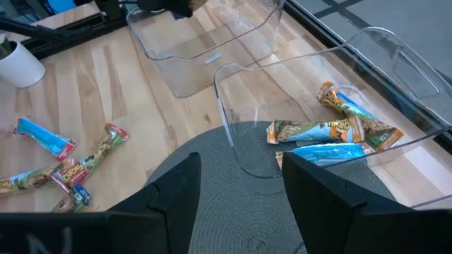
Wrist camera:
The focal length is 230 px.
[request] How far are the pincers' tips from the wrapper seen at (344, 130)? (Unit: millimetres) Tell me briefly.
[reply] About 270 millimetres straight-line.
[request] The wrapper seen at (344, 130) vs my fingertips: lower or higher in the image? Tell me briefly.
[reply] In the image, the wrapper seen at (344, 130) appears higher than the fingertips.
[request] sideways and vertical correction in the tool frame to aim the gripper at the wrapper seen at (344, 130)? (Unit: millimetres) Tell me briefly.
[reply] You'd move 159 millimetres to the right and 65 millimetres down.
